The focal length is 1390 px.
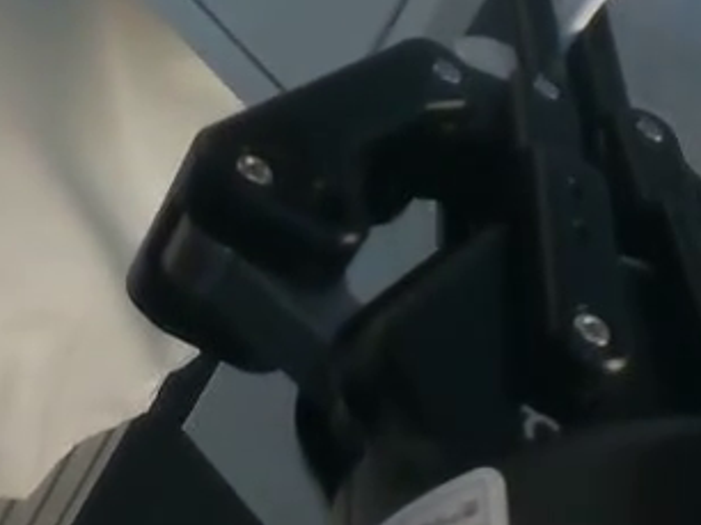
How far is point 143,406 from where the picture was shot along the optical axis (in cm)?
109.1

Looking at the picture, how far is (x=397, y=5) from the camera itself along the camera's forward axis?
47.3cm

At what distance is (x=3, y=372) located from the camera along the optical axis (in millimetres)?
878

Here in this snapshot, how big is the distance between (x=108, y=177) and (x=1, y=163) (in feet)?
0.27

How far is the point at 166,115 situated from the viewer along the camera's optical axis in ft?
2.53

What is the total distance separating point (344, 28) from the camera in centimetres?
49.1

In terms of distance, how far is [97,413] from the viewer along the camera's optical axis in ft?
3.39

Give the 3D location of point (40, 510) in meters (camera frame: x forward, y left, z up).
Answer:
(1.127, 0.249, -0.199)

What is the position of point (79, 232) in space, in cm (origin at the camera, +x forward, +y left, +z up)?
(80.2, 15.6, 1.7)

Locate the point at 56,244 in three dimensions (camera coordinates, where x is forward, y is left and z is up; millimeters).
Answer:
(799, 169, 11)

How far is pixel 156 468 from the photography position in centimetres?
120.0

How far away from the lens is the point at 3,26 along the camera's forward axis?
2.034 ft

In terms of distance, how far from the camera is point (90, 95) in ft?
2.30
